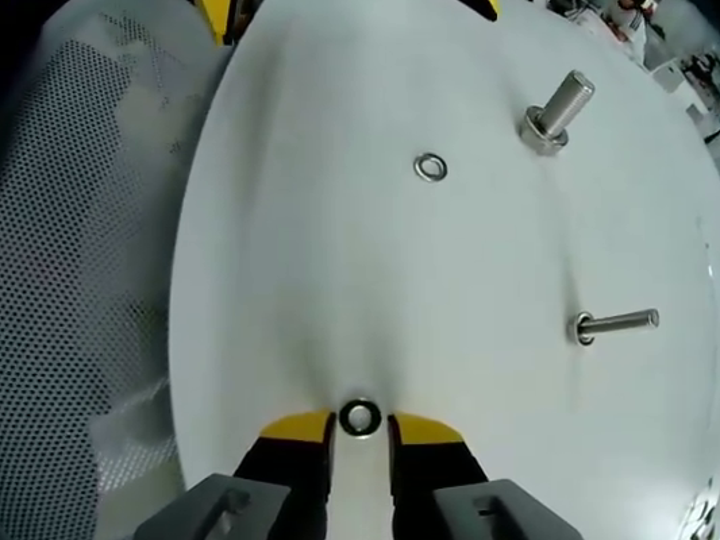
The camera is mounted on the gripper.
Q: The spot at pixel (357, 398) is how far from the camera? Use metres. No need to be exact.
A: 0.12 m
Q: What's the depth to the washer at pixel (361, 417)? Use metres. No need to be exact.
A: 0.12 m
Q: distance camera the spot at pixel (211, 247)
Use metres. No need to be exact.
A: 0.14 m
Q: Is the spot at pixel (365, 466) further away from the camera than the spot at pixel (320, 91)?
A: no
Q: Distance, the washer at pixel (361, 417) to the spot at pixel (304, 200)? Use metres. No need to be exact.
A: 0.11 m
Q: Is the spot at pixel (304, 200) nearer than 0.2 m to the camera or not?
A: yes
Q: 0.1 m — is the spot at pixel (281, 147) closer than that to the camera?
A: no
